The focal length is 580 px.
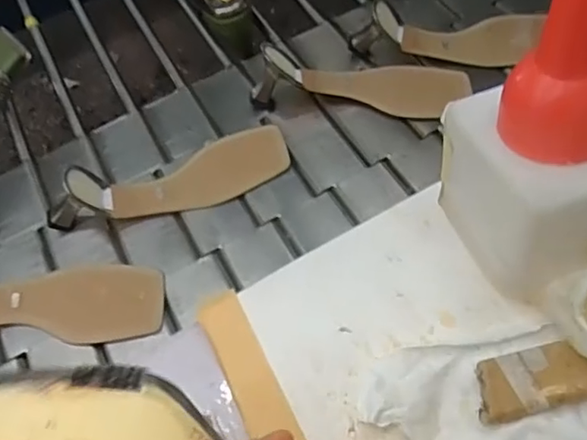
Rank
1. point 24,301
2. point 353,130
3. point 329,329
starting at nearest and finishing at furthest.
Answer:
point 329,329
point 24,301
point 353,130

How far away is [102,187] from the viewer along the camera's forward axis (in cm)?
60.0

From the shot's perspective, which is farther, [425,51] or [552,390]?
[425,51]

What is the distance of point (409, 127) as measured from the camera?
60.5 cm

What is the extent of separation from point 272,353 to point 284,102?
0.32 meters

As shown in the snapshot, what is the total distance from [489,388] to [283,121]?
36.9 centimetres

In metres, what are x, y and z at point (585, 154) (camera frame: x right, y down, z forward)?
(0.178, -0.040, 0.346)

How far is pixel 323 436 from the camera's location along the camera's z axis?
0.40 meters

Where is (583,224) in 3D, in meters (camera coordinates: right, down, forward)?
(0.183, 0.003, 0.357)

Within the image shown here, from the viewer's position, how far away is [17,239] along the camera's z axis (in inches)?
23.74

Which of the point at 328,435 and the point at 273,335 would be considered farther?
the point at 273,335

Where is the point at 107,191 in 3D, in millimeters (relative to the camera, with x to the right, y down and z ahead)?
(-186, -29, 597)

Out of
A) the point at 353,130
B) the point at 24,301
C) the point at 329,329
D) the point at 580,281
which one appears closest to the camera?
the point at 580,281

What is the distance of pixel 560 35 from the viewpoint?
32.3cm

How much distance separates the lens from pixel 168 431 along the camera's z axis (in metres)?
0.22

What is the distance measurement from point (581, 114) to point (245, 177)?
1.126 ft

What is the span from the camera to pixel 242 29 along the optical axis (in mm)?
712

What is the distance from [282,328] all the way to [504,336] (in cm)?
16.4

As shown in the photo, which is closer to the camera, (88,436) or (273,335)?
(88,436)

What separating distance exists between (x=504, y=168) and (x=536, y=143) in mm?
24

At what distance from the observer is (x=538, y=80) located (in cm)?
35.1

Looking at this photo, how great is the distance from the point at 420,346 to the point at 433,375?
24mm

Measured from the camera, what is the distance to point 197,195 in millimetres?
599
